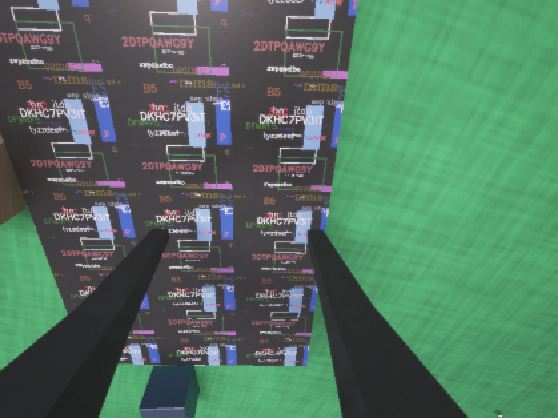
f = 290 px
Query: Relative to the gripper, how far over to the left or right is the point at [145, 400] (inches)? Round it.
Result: 3 inches to the left.
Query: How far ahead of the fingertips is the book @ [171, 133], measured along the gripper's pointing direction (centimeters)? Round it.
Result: About 3 centimeters.
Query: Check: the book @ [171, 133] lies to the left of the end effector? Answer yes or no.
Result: Yes.
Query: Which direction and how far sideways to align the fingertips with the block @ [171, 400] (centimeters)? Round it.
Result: 6 centimeters to the left.
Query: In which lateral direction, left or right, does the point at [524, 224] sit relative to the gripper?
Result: Right.
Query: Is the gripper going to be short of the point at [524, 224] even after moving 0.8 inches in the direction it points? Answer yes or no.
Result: Yes.
